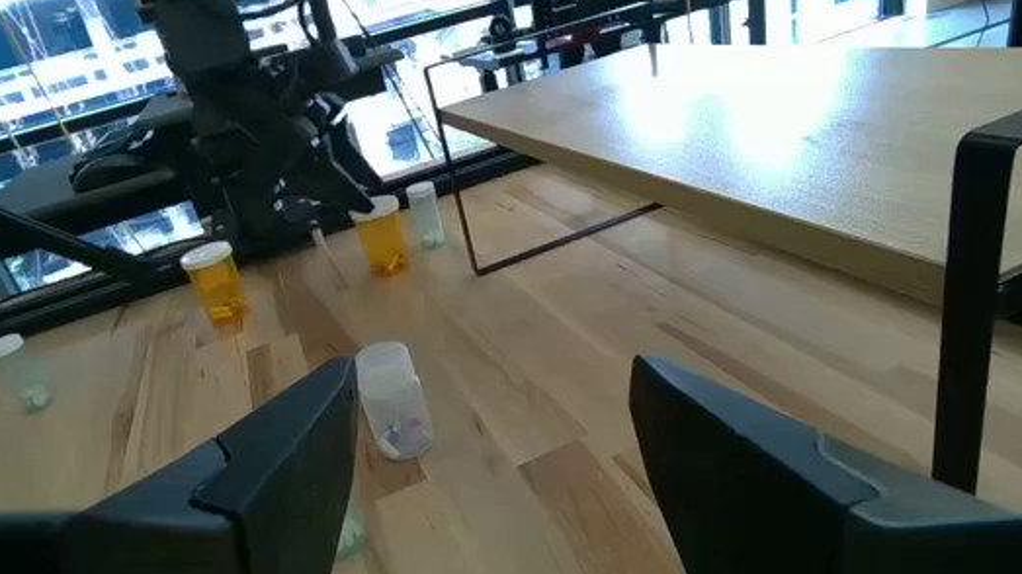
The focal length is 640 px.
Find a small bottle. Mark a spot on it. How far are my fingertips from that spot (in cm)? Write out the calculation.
Where the fingertips would meet: at (508, 382), depth ≈ 10.9 cm
Small bottle: at (428, 229), depth ≈ 62.5 cm
Forward = object depth − fingertip depth = 62.5 − 10.9 = 51.6 cm
Right of the fingertips ≈ -2.9 cm
Down from the fingertips ≈ -6.3 cm
Total distance = √(forward² + right² + down²) = √(51.6² + (-2.9)² + (-6.3)²) = 52.1 cm
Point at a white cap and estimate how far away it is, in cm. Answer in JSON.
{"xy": [212, 252], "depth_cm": 56.3}
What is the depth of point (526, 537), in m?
0.286
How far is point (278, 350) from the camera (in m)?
0.506
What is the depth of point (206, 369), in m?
0.504
